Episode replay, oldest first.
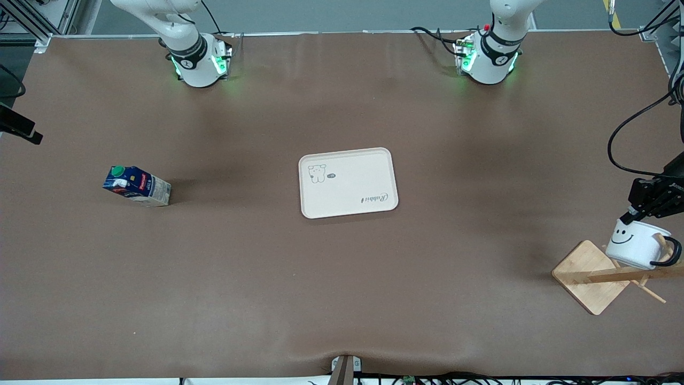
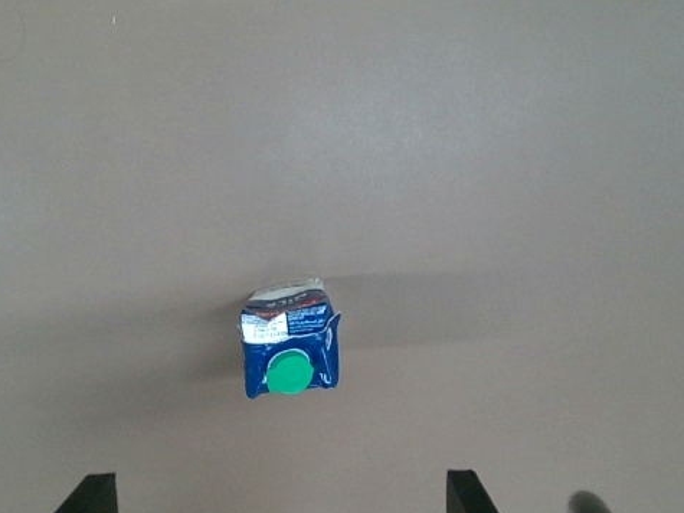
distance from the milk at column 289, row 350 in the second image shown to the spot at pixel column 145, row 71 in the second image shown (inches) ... 13.6
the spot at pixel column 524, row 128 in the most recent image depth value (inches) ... 23.4
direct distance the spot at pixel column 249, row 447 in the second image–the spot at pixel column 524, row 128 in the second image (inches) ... 18.0
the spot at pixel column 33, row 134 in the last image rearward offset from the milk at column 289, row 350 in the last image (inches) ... 6.5
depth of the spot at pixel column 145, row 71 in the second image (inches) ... 22.4
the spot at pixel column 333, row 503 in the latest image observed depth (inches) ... 24.8
